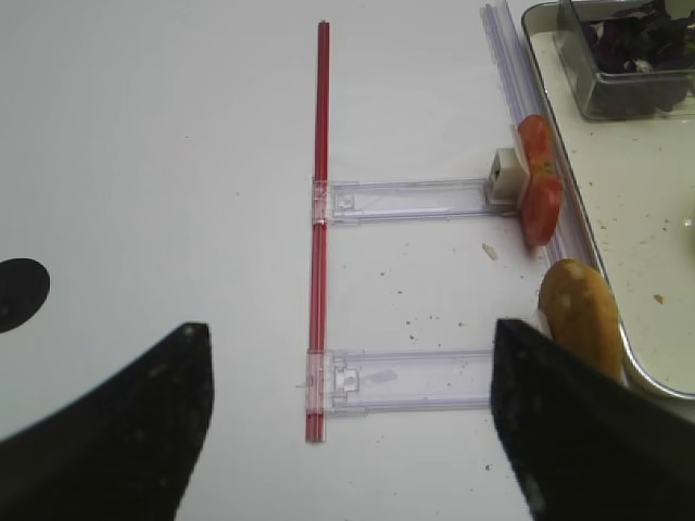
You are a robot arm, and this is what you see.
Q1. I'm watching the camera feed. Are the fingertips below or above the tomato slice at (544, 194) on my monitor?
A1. below

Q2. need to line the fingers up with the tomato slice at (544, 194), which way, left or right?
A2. right

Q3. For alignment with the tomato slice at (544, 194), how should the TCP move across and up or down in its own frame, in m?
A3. right 0.125 m, down 0.029 m

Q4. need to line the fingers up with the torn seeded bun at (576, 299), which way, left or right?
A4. right

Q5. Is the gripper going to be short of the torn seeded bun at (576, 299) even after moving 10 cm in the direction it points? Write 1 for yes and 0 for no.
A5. 1

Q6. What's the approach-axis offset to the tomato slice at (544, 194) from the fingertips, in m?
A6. roughly 0.220 m

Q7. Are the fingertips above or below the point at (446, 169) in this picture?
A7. below

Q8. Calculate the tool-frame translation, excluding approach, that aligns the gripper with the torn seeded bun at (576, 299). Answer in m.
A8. right 0.119 m, down 0.062 m

